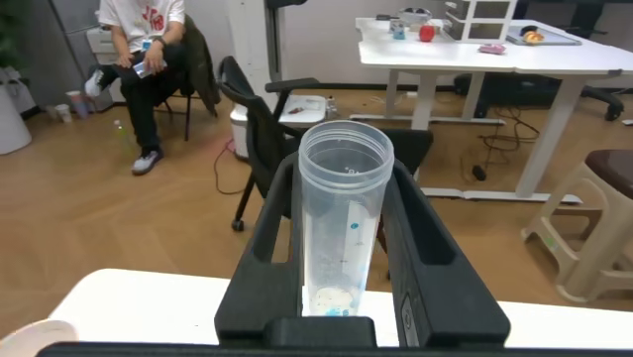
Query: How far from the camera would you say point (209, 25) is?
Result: 284.3 centimeters.
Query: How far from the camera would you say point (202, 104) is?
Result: 276.5 centimeters.
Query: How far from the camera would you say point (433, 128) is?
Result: 238.3 centimeters.
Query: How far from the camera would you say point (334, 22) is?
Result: 279.8 centimeters.
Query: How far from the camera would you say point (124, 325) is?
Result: 37.1 centimeters.
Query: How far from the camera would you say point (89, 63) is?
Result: 251.3 centimeters.
